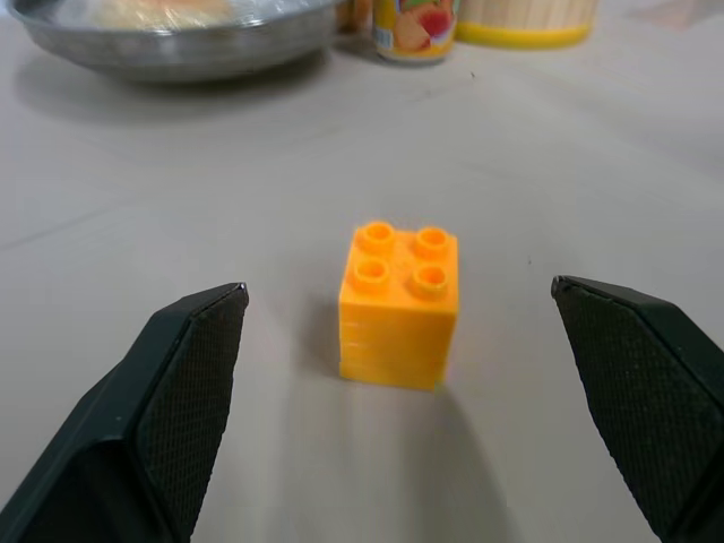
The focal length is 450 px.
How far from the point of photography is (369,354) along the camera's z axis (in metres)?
0.128

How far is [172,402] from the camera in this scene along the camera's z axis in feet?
0.212

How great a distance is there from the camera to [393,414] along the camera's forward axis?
12.9 centimetres

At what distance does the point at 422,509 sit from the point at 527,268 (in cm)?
9.9

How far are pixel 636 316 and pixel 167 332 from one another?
7.7cm

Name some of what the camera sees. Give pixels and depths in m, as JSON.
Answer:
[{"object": "cube", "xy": [398, 304], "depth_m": 0.115}]

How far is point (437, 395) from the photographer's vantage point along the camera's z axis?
134mm

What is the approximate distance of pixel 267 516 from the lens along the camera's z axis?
10.6cm

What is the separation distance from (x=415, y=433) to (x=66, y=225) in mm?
168

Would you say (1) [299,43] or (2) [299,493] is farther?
(1) [299,43]

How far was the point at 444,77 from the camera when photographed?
31.7cm

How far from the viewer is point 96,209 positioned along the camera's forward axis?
0.645 ft

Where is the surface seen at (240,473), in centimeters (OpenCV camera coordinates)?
(-3.1, 5.2, 11.4)

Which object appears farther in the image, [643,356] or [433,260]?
[433,260]

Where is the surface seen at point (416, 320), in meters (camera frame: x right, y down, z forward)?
(0.014, 0.013, 0.117)

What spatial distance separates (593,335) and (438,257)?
49 millimetres

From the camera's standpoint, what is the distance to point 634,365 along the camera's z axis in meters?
0.073

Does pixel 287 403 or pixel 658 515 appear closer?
pixel 658 515
